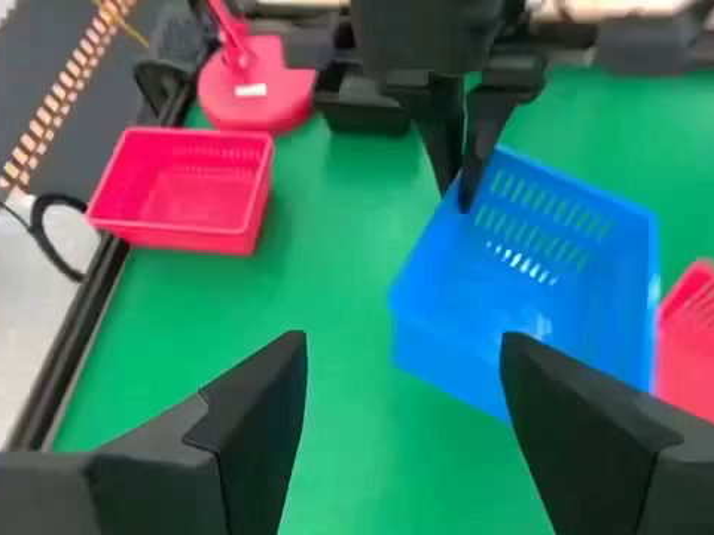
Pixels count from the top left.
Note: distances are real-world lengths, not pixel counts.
Estimate the distance that separates the spot at (478, 495) and the spot at (14, 187). Answer: 182.6 cm
Is the spot at (11, 28) further away from the camera than the spot at (478, 495)? (yes/no) Answer: yes
Which object lies further away from the lens, the spot at (14, 187) or the spot at (435, 482)? Answer: the spot at (14, 187)
Could you estimate how far the spot at (325, 303) is from the camera? Answer: 44.9 cm
Find the distance between the spot at (687, 256) and the camera. Answer: 44.2 cm
Is the spot at (600, 277) in excess of 70 cm from the lens? (yes/no) Answer: no
